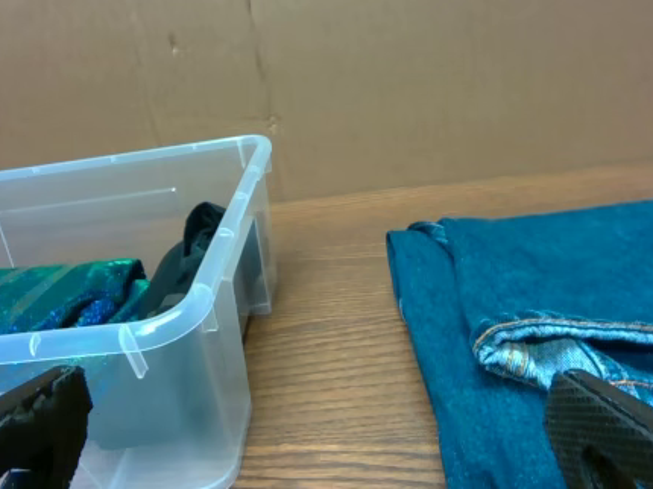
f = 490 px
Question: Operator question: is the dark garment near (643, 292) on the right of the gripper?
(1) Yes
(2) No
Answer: 1

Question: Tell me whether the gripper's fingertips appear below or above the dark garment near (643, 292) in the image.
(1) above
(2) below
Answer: 2

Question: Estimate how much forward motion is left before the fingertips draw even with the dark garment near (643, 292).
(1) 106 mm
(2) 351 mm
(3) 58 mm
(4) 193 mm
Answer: 4

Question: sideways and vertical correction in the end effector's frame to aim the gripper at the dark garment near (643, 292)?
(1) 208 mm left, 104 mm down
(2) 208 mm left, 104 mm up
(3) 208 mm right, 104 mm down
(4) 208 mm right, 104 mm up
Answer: 3

